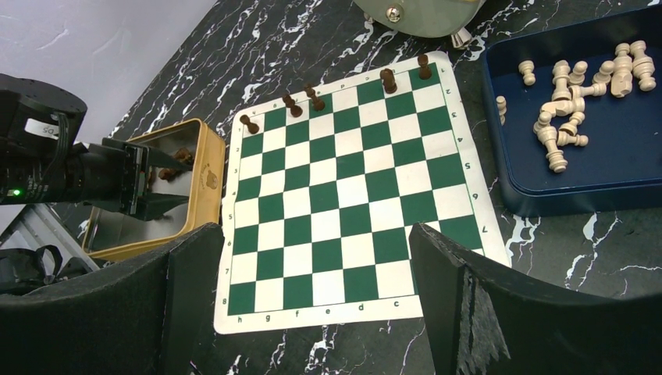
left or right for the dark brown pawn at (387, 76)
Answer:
right
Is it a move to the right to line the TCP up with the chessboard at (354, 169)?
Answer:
yes
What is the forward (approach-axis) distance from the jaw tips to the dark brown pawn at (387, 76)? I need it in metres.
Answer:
0.305m
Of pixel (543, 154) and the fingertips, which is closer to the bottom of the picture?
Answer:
the fingertips
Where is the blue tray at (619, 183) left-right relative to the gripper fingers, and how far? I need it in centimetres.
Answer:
24.1cm right
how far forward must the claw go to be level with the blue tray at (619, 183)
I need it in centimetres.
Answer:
9.2cm
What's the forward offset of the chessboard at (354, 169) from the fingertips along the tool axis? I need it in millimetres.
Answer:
210mm
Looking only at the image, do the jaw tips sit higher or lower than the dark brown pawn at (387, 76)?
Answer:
lower
